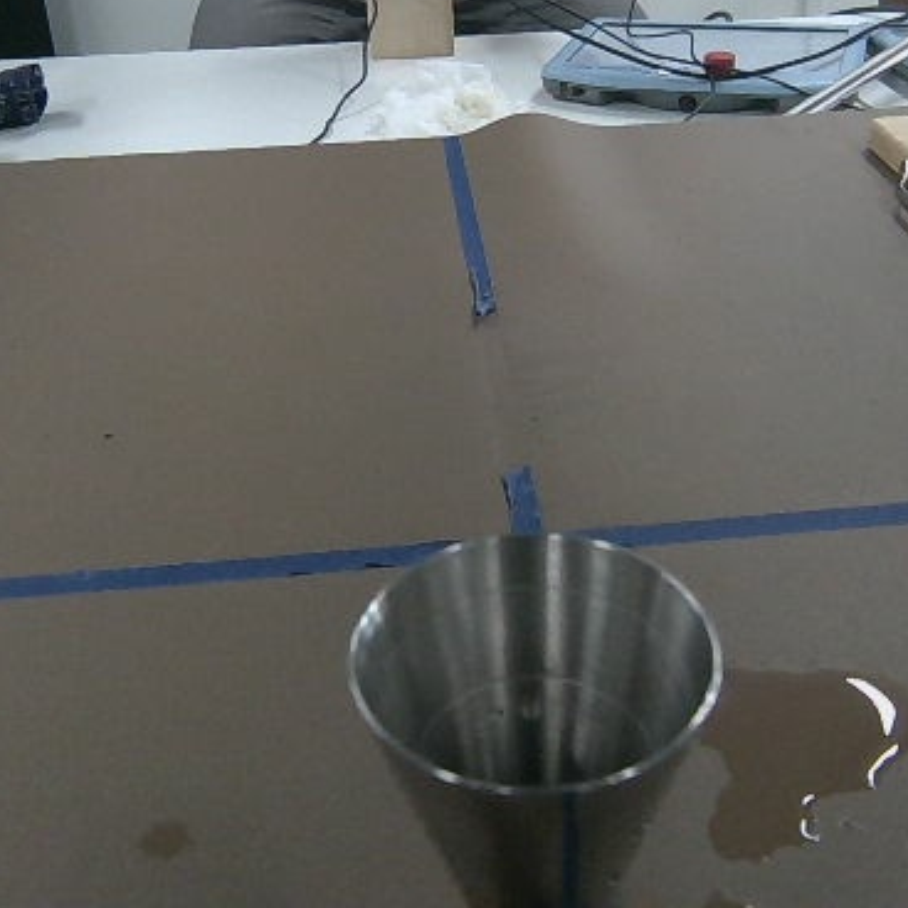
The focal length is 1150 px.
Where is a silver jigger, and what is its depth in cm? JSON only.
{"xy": [536, 672], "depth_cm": 17.5}
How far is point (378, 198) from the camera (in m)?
0.618
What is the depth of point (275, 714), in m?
0.296
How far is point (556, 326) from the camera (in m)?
0.481
